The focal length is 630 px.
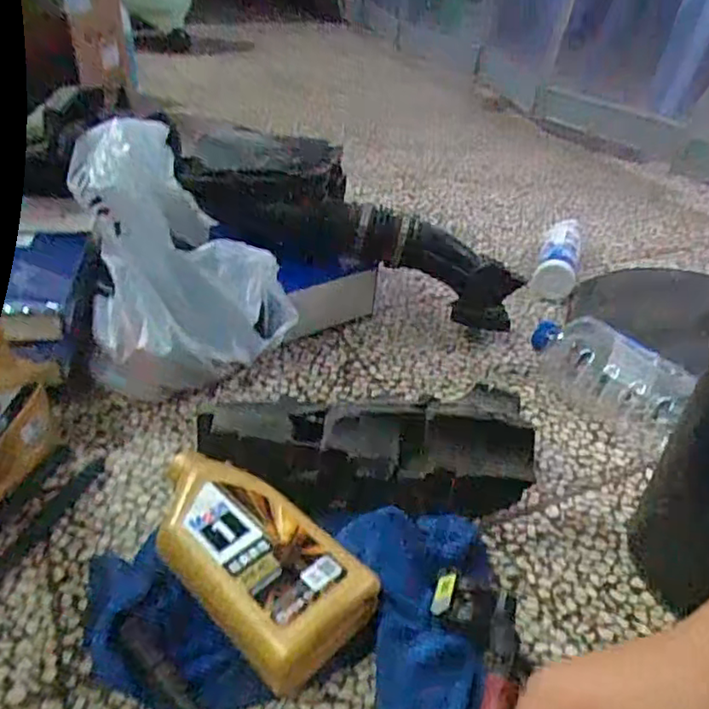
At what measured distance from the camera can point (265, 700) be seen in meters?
0.480

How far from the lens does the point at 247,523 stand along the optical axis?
528mm

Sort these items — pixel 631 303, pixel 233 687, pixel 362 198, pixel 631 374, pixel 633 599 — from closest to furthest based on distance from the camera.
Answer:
1. pixel 233 687
2. pixel 633 599
3. pixel 631 374
4. pixel 631 303
5. pixel 362 198

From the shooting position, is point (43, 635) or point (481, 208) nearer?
point (43, 635)

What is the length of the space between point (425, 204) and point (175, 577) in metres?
0.927

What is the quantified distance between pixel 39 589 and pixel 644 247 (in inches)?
43.67

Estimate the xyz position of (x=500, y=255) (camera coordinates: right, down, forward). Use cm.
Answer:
(25.7, -17.5, 111.4)

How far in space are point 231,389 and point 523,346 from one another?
15.69 inches

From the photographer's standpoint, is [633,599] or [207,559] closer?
[207,559]

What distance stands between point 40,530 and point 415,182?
3.288 ft

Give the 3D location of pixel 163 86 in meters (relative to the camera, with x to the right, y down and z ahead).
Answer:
(-0.535, -0.749, 1.771)

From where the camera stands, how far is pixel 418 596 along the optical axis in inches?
20.83

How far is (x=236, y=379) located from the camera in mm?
765

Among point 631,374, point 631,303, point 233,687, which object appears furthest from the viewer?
point 631,303

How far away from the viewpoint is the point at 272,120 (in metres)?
1.783

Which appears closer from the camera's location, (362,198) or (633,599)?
(633,599)

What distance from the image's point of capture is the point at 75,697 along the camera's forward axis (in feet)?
1.560

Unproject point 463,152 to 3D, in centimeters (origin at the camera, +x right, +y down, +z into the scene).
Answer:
(25.2, -47.0, 147.0)

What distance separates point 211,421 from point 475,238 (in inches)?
28.16

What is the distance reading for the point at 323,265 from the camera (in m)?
0.858

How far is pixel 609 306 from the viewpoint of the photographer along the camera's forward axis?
93.9 cm

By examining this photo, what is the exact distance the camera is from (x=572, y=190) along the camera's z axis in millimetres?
1386

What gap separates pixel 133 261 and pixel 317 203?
24.6 centimetres
